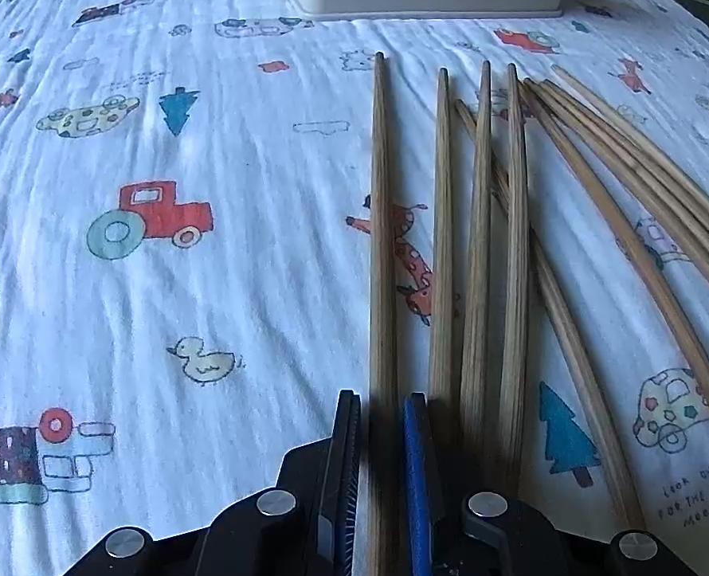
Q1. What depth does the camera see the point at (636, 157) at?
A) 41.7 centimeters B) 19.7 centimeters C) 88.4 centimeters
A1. B

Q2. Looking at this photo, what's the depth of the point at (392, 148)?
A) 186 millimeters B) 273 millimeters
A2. A

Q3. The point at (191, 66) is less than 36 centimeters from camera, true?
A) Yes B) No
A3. A

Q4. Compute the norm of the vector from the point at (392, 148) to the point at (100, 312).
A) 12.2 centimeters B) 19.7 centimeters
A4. A

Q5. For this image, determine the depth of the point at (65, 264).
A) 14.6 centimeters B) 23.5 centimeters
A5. A

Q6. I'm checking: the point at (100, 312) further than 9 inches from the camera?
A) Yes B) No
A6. B

